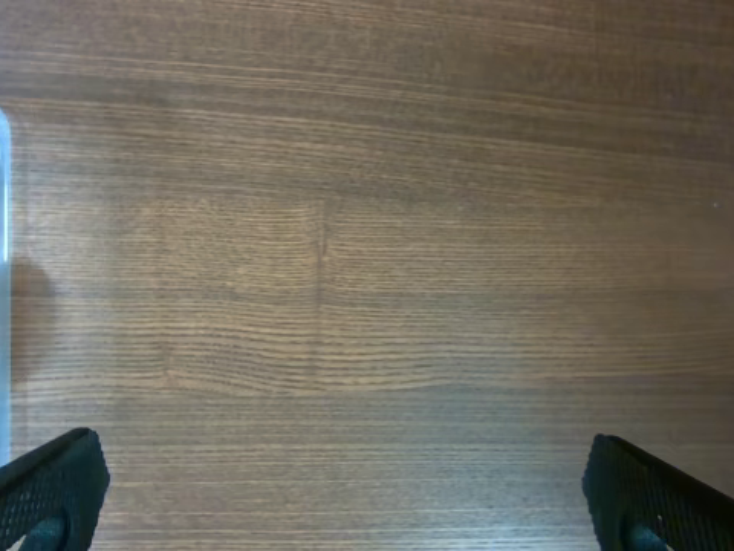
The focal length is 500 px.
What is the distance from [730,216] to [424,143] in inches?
7.94

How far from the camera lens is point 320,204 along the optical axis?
263 millimetres

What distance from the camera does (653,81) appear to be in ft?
1.031

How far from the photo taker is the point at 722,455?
0.992ft

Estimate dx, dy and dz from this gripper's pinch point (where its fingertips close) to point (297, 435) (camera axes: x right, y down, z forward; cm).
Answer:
(-3.1, 4.7, 15.7)

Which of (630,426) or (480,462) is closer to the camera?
(480,462)

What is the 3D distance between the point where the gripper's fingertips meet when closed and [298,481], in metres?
0.173

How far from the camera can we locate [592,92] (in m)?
0.304

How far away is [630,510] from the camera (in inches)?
3.23

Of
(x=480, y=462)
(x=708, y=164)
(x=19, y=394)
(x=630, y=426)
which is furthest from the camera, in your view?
(x=708, y=164)

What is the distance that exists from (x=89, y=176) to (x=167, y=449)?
140mm

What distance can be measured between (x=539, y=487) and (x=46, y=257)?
283 millimetres

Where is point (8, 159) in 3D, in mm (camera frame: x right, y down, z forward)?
(-175, -56, 231)

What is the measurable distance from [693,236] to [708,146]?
0.196ft

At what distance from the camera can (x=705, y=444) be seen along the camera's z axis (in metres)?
0.300

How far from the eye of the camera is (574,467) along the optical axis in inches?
11.10

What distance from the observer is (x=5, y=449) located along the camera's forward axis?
8.72 inches

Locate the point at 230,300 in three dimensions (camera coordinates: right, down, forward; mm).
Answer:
(-70, 13, 250)

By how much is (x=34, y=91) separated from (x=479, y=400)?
0.918 ft

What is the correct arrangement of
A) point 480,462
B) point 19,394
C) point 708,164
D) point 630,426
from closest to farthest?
point 19,394
point 480,462
point 630,426
point 708,164

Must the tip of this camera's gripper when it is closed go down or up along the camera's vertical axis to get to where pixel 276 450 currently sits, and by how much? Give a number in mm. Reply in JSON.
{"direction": "down", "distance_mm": 54}

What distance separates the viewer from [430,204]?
0.907ft

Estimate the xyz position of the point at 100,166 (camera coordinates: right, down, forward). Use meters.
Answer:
(-0.134, -0.055, 0.241)

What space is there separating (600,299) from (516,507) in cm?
12.6

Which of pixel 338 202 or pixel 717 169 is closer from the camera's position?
pixel 338 202

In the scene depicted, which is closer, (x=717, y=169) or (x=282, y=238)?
(x=282, y=238)

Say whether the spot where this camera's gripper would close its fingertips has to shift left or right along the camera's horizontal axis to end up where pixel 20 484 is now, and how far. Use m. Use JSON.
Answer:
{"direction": "left", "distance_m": 0.045}
